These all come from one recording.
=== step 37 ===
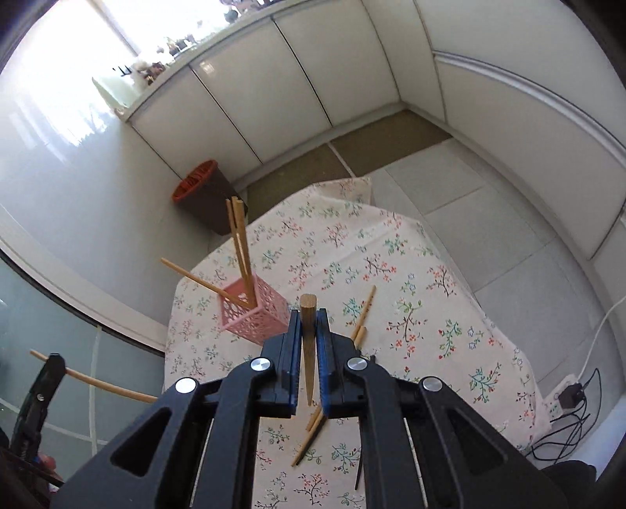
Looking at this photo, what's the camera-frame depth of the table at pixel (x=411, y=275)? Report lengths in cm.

34

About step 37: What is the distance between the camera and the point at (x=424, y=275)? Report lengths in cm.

33

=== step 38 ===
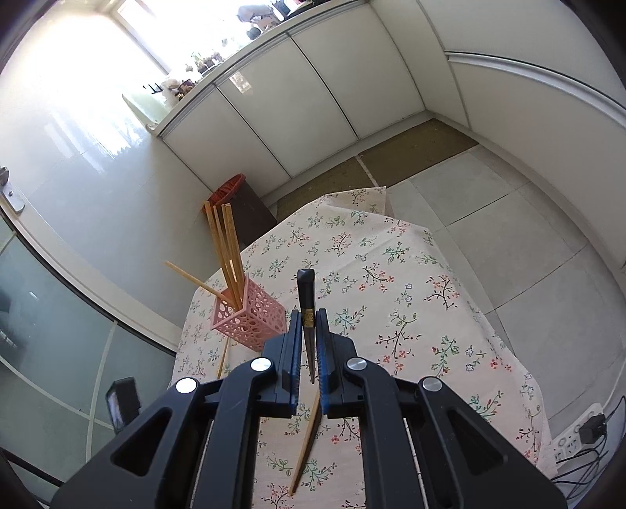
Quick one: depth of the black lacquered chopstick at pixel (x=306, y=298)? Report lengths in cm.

11

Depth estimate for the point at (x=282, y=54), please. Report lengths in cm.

76

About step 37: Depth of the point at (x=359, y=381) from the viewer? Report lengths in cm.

7

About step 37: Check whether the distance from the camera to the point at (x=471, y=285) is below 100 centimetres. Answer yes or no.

yes

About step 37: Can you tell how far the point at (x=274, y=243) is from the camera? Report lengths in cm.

51

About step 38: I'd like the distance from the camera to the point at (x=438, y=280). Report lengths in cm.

29

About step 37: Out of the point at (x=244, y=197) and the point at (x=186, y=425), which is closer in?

point at (x=186, y=425)

